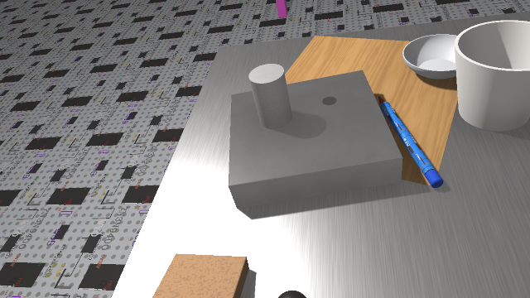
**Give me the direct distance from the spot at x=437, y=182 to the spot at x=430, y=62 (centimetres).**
20.4 centimeters.

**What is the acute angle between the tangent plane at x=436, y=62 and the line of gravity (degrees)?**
88 degrees.

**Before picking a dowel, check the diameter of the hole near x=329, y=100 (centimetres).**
1.5 centimeters.

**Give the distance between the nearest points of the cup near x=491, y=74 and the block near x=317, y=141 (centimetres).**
7.7 centimeters.

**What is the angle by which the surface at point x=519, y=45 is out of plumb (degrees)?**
11 degrees.

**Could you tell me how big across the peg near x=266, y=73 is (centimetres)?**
3.4 centimeters.

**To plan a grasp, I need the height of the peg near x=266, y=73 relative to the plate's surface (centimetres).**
5.5 centimeters.

